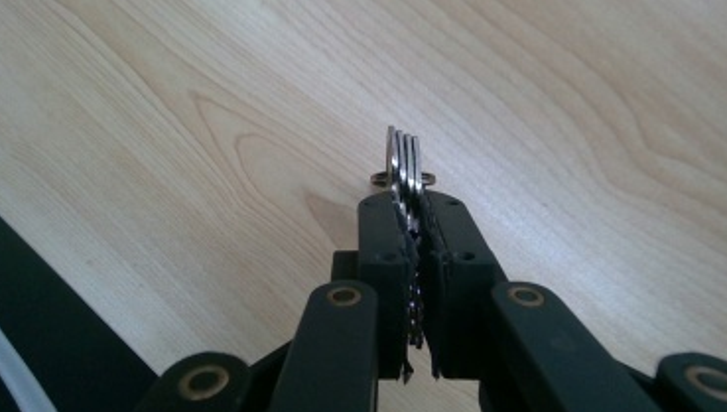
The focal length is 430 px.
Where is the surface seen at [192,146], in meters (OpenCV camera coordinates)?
(-0.079, -0.027, 0.199)

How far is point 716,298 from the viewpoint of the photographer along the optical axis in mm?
186

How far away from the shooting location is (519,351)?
0.06 meters

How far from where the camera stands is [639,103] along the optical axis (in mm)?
197

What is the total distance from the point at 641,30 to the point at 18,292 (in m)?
0.31

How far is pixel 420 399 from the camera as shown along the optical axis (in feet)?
0.60

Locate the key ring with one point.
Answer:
[404, 164]

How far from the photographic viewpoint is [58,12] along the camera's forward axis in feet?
0.68

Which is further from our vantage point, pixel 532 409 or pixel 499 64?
pixel 499 64

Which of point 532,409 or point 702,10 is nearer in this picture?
point 532,409

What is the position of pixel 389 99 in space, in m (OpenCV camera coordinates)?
(0.012, -0.050, 0.199)

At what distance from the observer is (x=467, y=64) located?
0.20 m

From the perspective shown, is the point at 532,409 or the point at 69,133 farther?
the point at 69,133

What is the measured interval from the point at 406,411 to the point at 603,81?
0.574ft

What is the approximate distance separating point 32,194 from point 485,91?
215 mm

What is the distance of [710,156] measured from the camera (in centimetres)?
19.3

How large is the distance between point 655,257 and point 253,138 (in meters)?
0.19

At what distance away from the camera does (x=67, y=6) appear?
209mm
